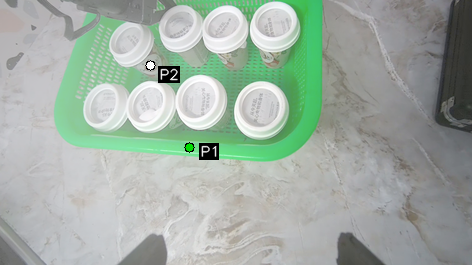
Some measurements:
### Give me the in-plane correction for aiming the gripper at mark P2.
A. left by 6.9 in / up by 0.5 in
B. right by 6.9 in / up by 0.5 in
A

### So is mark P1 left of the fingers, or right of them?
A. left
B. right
A

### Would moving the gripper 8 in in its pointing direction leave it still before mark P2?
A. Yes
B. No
A

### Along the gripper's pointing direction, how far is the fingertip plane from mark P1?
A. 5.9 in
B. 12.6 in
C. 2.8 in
A

